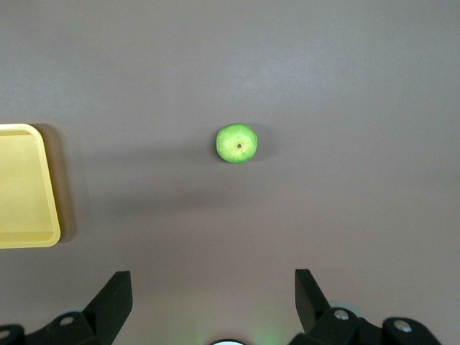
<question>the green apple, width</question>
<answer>7.4 centimeters</answer>
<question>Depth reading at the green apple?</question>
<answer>50.2 centimeters</answer>
